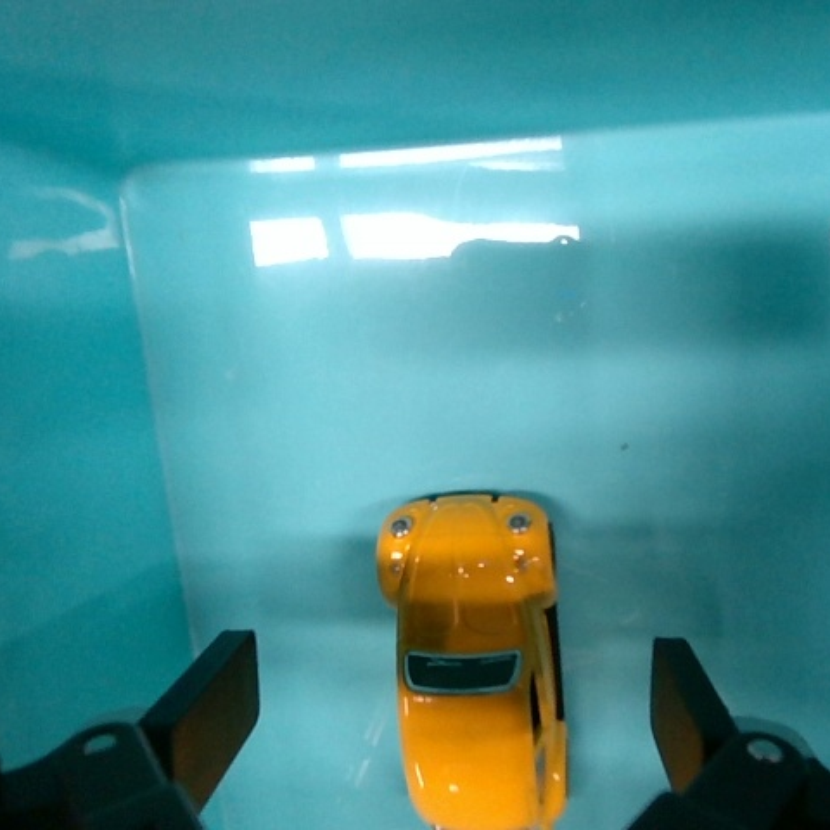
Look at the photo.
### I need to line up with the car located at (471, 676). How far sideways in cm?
Right 0.4 cm.

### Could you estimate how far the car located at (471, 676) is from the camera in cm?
16.4 cm.

